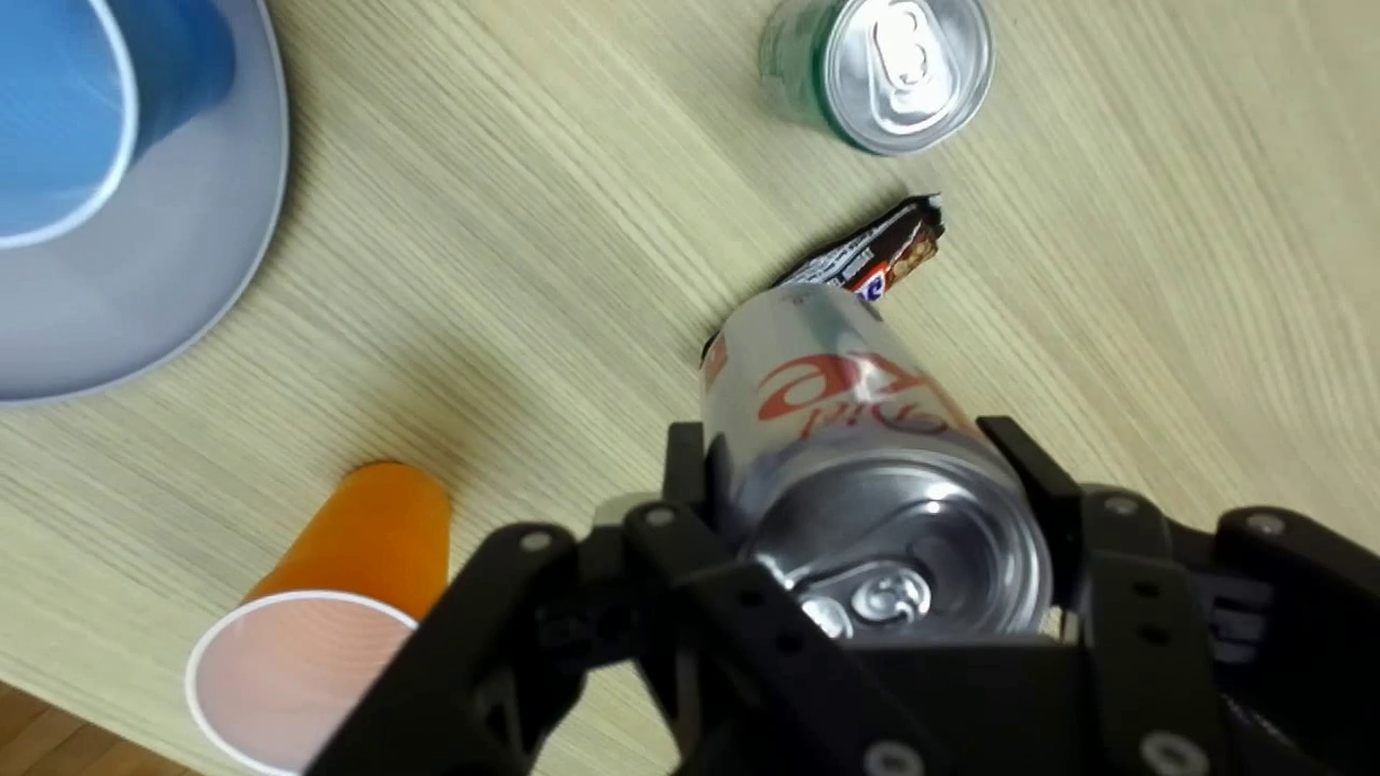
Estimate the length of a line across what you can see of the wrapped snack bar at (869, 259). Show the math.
Real span ≈ 3.0 cm
Endpoints: (853, 233), (888, 289)
Span in pixels = √((888 - 853)² + (289 - 233)²) = 66 px
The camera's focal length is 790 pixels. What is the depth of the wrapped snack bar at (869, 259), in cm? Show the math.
Distance = focal length × real span / span in pixels = 790 × 3.0 / 66 = 35.9 cm
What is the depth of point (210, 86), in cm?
28.5
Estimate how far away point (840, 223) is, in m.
0.367
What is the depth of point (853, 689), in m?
0.079
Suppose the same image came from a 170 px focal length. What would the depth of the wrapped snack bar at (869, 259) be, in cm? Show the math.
Distance = focal length × real span / span in pixels = 170 × 3.0 / 66 = 7.7 cm
